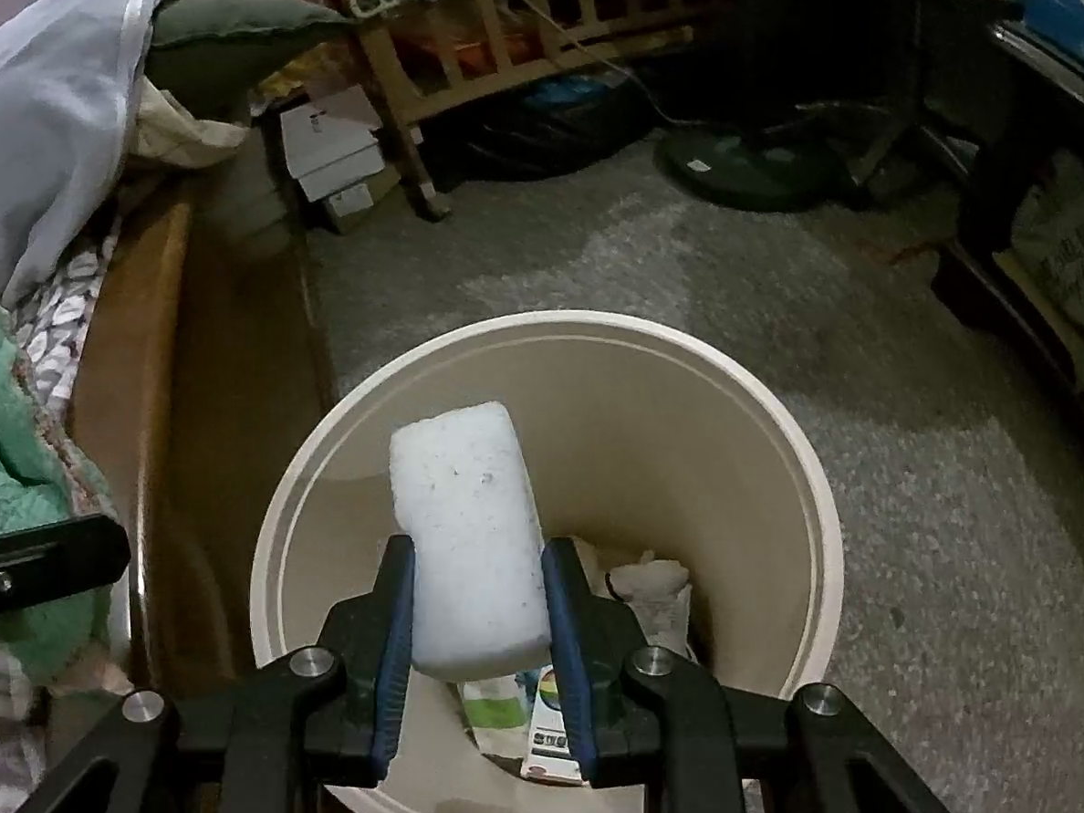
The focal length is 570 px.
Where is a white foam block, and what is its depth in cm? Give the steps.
Pixel: (456, 467)
Edges: (415, 550), (540, 534)
Size in pixels = sqrt((540 - 415)^2 + (550 - 534)^2) = 126 px
Actual size: about 2.6 cm
Distance from the camera = focal length * actual size / size in pixels = 570 * 2.6 / 126 = 11.8 cm
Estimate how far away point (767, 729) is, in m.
0.064
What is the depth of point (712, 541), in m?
0.340
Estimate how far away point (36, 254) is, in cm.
31.9
